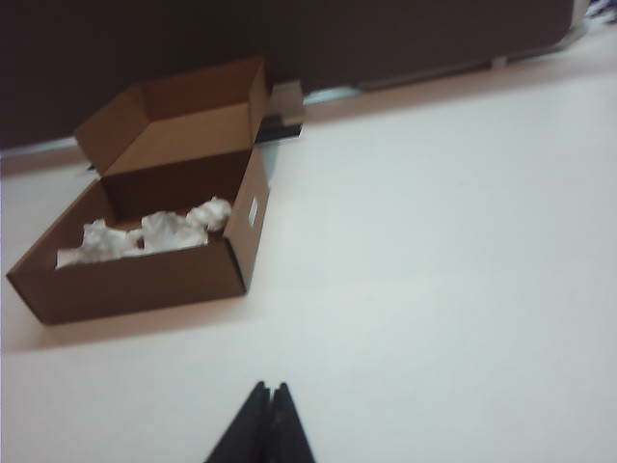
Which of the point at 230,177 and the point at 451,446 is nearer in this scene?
the point at 451,446

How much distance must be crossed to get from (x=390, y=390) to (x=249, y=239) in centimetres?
19.6

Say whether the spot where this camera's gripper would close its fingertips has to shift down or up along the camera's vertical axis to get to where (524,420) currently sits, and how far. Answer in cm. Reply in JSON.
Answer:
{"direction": "down", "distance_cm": 7.1}

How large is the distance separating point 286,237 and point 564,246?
25.0 centimetres

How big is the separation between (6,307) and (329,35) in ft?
1.850

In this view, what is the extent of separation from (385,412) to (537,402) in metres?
0.089

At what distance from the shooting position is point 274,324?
0.354 metres

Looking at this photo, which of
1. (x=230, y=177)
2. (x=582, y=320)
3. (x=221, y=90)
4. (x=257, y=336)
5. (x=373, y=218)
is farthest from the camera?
(x=221, y=90)

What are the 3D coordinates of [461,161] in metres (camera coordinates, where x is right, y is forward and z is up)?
(0.168, 0.502, 0.078)

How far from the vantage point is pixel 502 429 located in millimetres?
249

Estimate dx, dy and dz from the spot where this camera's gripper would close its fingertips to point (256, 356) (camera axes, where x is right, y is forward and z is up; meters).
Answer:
(-0.034, 0.235, -0.058)

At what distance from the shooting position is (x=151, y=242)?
38.3cm

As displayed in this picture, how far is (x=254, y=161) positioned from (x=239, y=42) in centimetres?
31.8

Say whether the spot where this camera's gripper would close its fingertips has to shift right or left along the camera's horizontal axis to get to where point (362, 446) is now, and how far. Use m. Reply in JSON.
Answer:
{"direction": "right", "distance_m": 0.038}

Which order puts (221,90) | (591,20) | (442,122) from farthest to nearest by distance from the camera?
(591,20) → (221,90) → (442,122)

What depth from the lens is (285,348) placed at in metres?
0.330

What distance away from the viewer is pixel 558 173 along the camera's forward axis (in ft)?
1.449

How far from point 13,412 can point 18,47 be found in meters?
0.675

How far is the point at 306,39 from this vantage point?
69.2cm

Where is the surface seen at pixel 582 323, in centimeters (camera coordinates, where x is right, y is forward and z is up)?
(18.0, 29.4, -6.2)

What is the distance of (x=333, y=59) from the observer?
2.328ft

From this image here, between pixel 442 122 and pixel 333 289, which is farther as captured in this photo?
pixel 442 122

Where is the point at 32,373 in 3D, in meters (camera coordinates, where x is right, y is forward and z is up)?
(-0.235, 0.366, -0.120)

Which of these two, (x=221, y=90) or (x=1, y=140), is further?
(x=1, y=140)

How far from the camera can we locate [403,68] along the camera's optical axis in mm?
716

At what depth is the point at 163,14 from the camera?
2.259ft

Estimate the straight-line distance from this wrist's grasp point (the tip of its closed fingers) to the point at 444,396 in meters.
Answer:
0.209
